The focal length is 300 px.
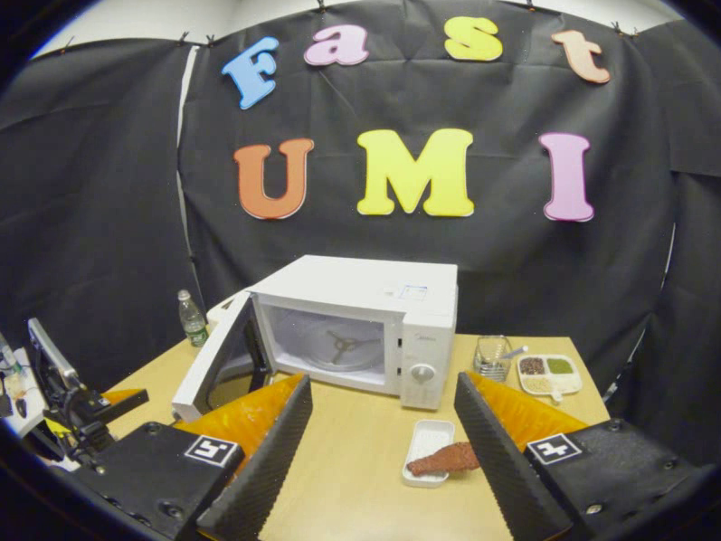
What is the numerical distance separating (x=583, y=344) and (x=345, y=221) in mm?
985

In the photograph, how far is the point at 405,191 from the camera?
0.856 meters

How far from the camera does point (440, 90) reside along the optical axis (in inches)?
28.22

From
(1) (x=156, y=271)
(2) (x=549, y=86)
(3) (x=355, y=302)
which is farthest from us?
(1) (x=156, y=271)

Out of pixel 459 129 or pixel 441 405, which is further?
pixel 459 129

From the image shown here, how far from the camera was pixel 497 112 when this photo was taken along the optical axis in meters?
0.685

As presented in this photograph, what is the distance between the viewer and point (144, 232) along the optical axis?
821 millimetres

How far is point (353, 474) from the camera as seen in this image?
372 mm

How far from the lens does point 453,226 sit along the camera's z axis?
0.835 metres

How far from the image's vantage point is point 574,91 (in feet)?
1.799

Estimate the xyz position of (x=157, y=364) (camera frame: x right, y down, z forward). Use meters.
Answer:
(-0.576, 0.300, 0.637)

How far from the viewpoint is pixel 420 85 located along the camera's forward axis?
2.389 feet

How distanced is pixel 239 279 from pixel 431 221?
2.525ft

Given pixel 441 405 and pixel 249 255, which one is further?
pixel 249 255

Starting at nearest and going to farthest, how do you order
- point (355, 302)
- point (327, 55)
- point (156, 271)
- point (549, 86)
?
1. point (355, 302)
2. point (549, 86)
3. point (327, 55)
4. point (156, 271)

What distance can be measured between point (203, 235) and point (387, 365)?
961mm

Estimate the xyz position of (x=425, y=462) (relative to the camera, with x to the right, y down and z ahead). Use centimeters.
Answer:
(9.6, 33.9, 35.1)

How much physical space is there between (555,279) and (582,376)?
0.372m

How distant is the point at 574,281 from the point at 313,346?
81.5cm

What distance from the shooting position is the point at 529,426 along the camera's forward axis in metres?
0.082

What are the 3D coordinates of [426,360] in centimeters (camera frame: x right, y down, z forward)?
(10.8, 16.9, 45.4)

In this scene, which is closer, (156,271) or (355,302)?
(355,302)

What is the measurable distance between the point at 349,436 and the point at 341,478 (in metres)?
0.107
